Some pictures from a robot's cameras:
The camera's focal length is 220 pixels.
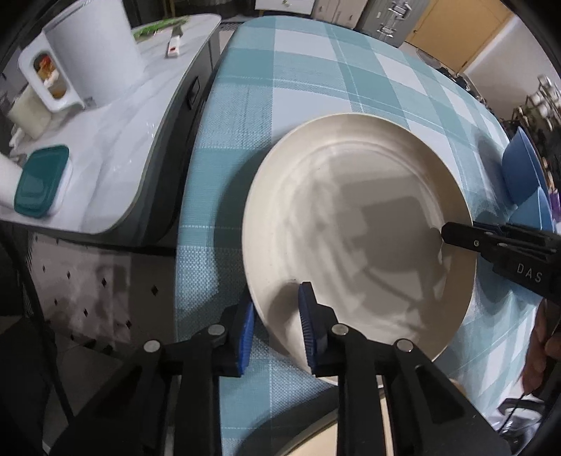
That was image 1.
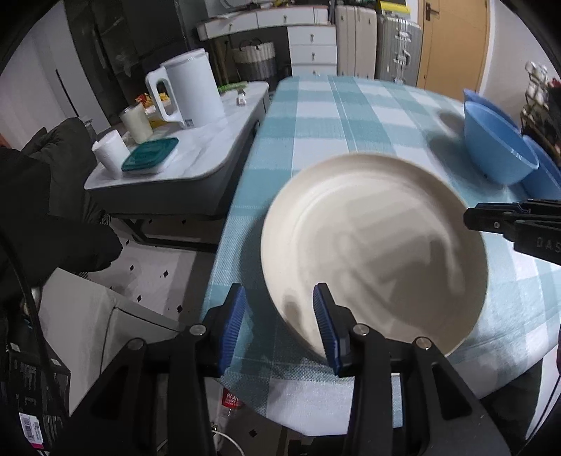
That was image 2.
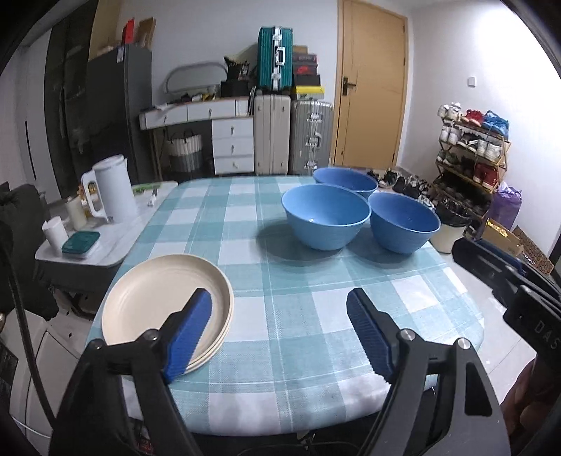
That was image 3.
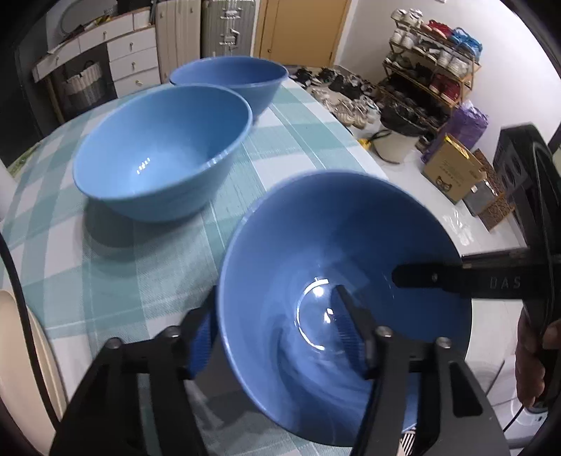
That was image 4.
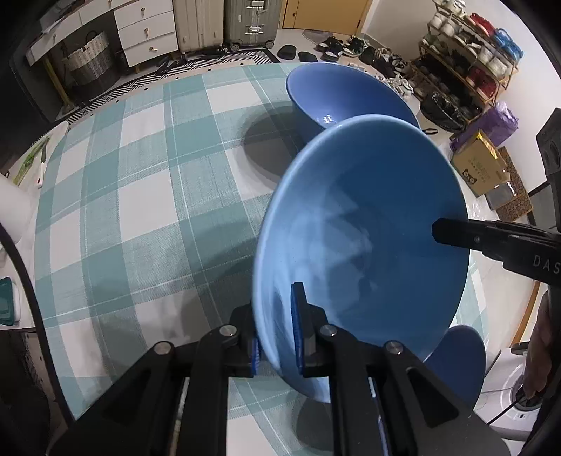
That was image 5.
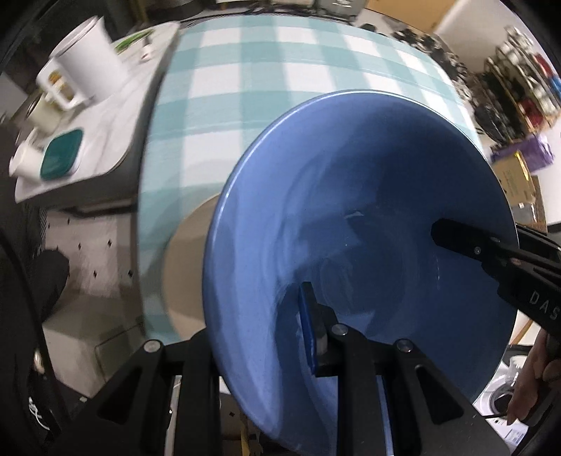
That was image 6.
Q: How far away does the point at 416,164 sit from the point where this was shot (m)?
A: around 0.11 m
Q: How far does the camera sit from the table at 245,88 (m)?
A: around 0.25 m
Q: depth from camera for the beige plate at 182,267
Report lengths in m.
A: around 0.18 m
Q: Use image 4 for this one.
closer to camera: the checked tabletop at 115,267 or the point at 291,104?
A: the checked tabletop at 115,267
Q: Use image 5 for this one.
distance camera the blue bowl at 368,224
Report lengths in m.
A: around 0.16 m
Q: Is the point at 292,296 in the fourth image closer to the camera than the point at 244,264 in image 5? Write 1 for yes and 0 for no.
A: 1
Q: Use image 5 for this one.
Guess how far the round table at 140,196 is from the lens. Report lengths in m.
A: around 0.21 m
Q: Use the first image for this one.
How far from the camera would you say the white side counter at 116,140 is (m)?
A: around 0.21 m
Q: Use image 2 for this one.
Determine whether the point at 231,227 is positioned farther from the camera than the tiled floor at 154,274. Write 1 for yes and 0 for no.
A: 0
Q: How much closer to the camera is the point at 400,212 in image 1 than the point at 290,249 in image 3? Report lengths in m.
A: 0.25 m
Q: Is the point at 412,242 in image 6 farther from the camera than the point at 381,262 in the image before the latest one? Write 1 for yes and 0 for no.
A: 0
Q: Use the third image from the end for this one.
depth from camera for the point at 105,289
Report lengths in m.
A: around 0.15 m
